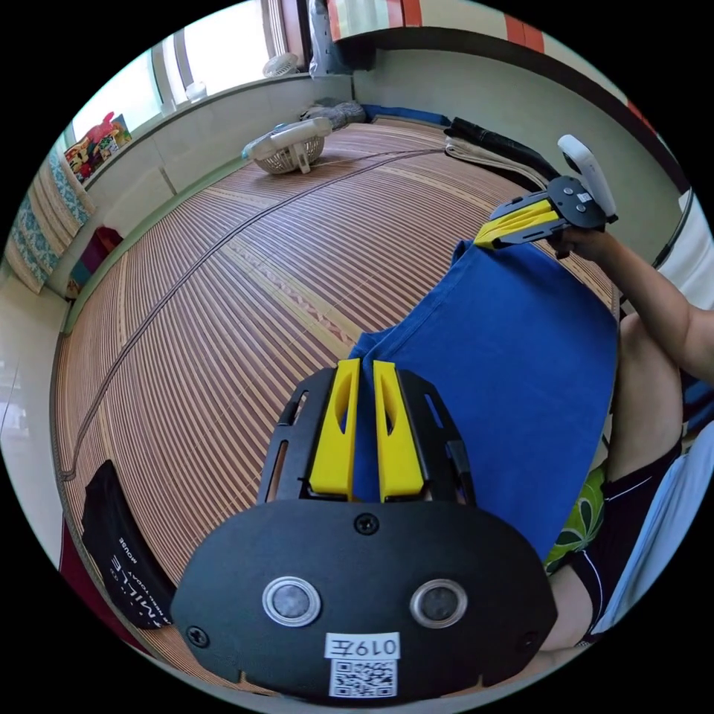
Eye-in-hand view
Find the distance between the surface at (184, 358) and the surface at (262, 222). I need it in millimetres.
Around 365 millimetres, point to point.
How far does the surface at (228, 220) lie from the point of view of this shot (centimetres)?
I'd estimate 44.3 centimetres.
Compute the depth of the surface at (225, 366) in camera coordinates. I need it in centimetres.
It's 27.4 centimetres away.
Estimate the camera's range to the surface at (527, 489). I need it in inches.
Around 7.5 inches.
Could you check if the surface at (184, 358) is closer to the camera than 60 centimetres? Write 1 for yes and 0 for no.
1
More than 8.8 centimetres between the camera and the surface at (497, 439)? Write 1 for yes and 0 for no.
1
